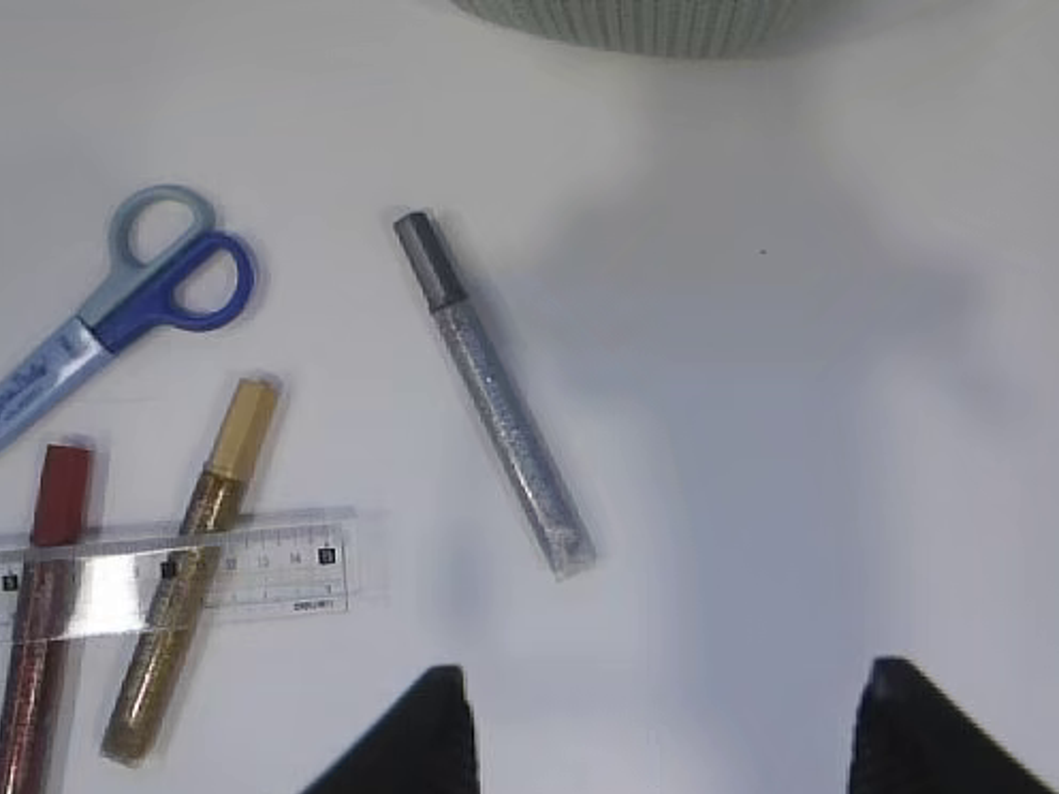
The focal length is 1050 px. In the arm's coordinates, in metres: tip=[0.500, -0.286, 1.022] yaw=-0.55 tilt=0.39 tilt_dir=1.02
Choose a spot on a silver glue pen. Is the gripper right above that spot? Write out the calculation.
Silver glue pen: pixel (517, 438)
Where the gripper would land: (647, 520)
Error right in the picture ≈ -0.042 m
Error up in the picture ≈ 0.028 m
Picture right, in the arm's axes = (cos(yaw), sin(yaw)) = (cos(-0.55), sin(-0.55)) = (0.853, -0.523)
Picture up, in the arm's axes = (-sin(yaw), cos(yaw)) = (0.523, 0.853)
Move = error right × picture right + error up × picture up = -0.042 × (0.853, -0.523) + 0.028 × (0.523, 0.853) = (-0.021, 0.046) m
Target = tip + move = (0.500, -0.286) + (-0.021, 0.046) = (0.479, -0.240) m
Distance to move = √((-0.021)² + 0.046²) = 0.051 m
Lined up (within 0.02 m)? 0.051 ≥ 0.02, so no
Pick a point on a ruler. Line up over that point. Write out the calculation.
Ruler: pixel (285, 566)
Where the gripper would land: (647, 520)
Error right in the picture ≈ -0.117 m
Error up in the picture ≈ -0.013 m
Picture right, in the arm's axes = (cos(yaw), sin(yaw)) = (cos(-0.55), sin(-0.55)) = (0.853, -0.523)
Picture up, in the arm's axes = (-sin(yaw), cos(yaw)) = (0.523, 0.853)
Move = error right × picture right + error up × picture up = -0.117 × (0.853, -0.523) + (-0.013) × (0.523, 0.853) = (-0.107, 0.050) m
Target = tip + move = (0.500, -0.286) + (-0.107, 0.050) = (0.393, -0.236) m
Distance to move = √((-0.107)² + 0.050²) = 0.118 m
Lined up to begin with (within 0.02 m)? 0.118 ≥ 0.02, so no
